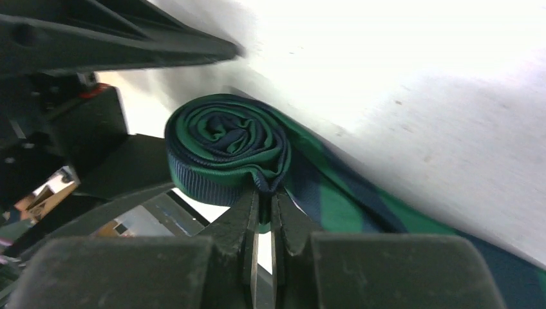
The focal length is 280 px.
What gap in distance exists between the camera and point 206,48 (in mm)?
129

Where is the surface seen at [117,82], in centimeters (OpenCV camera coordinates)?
(-14.5, -6.8, 26.2)

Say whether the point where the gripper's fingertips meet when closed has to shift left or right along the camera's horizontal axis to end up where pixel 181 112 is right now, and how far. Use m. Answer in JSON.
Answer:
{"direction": "left", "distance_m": 0.043}

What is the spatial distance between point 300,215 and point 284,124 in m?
0.063

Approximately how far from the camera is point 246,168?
12.6cm

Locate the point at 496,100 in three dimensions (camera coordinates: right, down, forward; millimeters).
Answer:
(71, -17, 87)

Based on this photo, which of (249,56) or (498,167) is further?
(249,56)

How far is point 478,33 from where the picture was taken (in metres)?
0.081

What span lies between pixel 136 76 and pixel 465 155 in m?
0.232

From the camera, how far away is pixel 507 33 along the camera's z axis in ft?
0.252

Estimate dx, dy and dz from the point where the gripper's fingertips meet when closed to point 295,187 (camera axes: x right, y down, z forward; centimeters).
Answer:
(1.6, 0.0, 0.1)

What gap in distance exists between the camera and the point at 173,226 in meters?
0.439

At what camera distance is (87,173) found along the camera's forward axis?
0.167 m

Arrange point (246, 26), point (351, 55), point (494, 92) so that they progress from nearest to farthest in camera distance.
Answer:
point (494, 92)
point (351, 55)
point (246, 26)

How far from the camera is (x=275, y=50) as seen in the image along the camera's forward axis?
0.424ft

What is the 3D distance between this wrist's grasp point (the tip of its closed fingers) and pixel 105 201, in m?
0.089

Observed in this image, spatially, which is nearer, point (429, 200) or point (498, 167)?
point (498, 167)

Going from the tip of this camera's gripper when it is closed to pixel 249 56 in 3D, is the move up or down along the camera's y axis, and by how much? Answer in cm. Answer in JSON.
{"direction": "up", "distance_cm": 6.7}

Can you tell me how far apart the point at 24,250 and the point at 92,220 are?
0.030 meters

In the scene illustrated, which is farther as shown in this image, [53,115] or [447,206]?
[53,115]

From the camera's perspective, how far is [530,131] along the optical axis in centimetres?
8.6

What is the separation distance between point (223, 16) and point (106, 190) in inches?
4.52

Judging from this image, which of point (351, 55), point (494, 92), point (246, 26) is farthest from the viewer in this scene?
point (246, 26)

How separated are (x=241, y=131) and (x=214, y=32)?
55 mm

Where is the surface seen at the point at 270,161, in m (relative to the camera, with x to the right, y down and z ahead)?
(0.000, 0.003, 0.133)

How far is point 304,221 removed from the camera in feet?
0.299

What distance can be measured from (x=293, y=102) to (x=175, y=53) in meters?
0.060
